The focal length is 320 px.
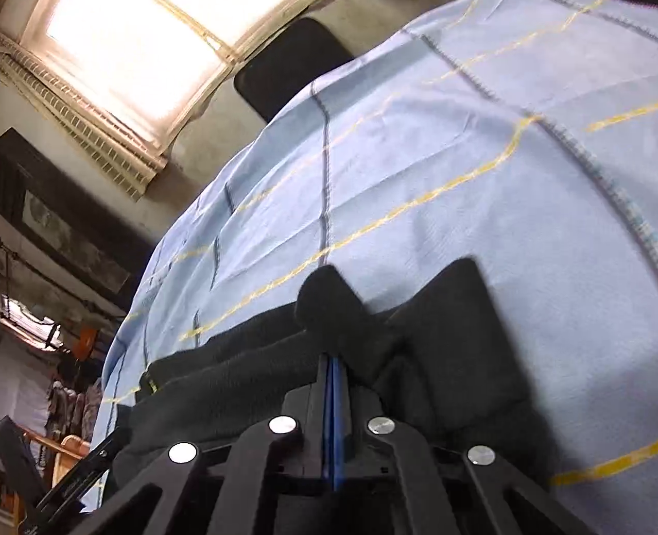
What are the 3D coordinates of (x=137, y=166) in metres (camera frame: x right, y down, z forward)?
(-0.827, -0.445, 1.140)

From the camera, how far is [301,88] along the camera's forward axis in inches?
42.12

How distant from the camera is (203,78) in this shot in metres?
1.098

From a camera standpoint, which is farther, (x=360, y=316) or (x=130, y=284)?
(x=130, y=284)

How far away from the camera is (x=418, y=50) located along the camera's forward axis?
309 millimetres

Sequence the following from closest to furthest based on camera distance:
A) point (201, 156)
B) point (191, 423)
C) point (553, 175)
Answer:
point (553, 175), point (191, 423), point (201, 156)

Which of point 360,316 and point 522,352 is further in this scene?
point 360,316

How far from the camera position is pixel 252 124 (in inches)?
48.73

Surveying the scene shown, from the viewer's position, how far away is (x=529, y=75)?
0.166 metres

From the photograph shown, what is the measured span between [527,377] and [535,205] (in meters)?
0.078

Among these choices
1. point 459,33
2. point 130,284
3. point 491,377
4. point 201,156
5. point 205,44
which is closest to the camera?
point 491,377

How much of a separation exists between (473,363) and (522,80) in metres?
0.205

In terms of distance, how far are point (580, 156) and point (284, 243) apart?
0.219 metres

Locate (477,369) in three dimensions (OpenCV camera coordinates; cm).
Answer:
(4.9, 3.3, 9.3)

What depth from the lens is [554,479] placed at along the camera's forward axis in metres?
0.063

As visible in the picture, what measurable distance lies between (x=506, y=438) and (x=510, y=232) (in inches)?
3.46

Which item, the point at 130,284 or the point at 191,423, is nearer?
the point at 191,423

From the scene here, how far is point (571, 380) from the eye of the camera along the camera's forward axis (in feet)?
0.254

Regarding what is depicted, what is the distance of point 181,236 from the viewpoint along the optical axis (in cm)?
55.6

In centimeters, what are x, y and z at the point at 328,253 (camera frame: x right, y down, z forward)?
(-0.1, -0.9, 21.0)

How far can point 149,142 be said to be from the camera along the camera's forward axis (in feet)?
4.071

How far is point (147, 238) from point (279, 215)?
171.8 cm

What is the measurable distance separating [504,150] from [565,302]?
0.315 ft
